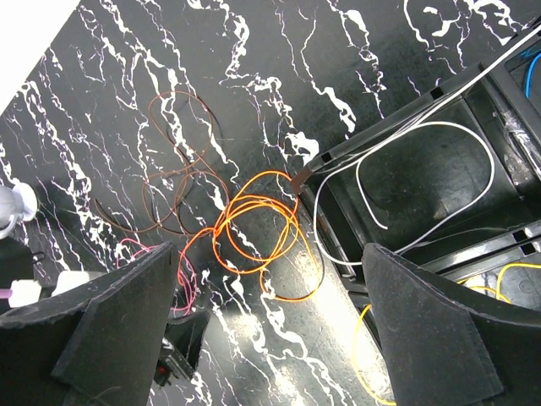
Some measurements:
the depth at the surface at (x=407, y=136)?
About 30.7 cm.
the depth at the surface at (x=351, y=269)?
About 30.2 cm.
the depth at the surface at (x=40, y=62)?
About 50.1 cm.
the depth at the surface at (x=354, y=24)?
About 31.6 cm.
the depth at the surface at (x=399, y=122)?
About 24.0 cm.
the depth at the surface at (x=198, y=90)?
About 39.5 cm.
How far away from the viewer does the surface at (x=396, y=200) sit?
About 31.8 cm.
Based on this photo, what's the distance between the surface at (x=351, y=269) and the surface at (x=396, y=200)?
About 8.1 cm.
